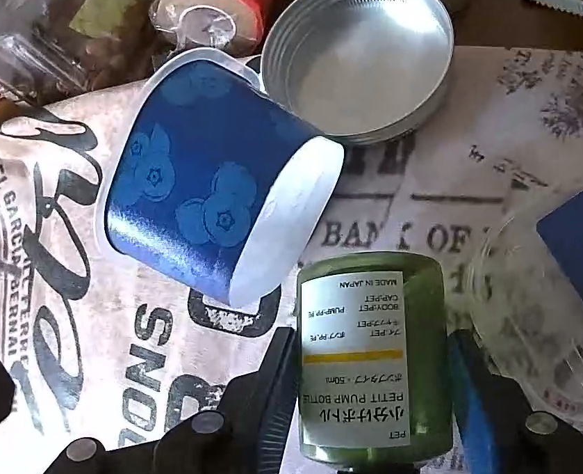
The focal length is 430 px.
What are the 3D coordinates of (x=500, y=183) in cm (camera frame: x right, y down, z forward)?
(6.7, -1.8, 12.7)

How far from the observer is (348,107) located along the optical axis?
0.161m

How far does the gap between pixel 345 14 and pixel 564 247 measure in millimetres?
132

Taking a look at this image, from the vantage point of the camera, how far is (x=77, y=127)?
0.796 ft

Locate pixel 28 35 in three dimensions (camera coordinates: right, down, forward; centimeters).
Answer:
(-16.0, -11.4, 19.7)

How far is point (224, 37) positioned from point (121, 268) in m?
0.122

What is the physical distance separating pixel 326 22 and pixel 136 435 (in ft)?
0.641

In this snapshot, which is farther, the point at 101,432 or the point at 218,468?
the point at 101,432

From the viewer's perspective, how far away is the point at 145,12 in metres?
0.213

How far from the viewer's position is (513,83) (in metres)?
0.134

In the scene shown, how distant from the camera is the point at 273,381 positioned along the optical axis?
0.311 feet

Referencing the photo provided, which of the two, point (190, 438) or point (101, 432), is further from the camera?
point (101, 432)

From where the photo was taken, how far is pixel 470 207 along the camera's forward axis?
129 mm

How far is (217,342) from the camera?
6.15 inches

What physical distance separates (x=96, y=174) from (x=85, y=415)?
12.7cm

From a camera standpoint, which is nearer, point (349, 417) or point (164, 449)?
point (164, 449)

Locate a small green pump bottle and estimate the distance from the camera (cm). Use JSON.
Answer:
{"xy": [371, 354], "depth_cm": 9.7}

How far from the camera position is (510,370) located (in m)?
0.109
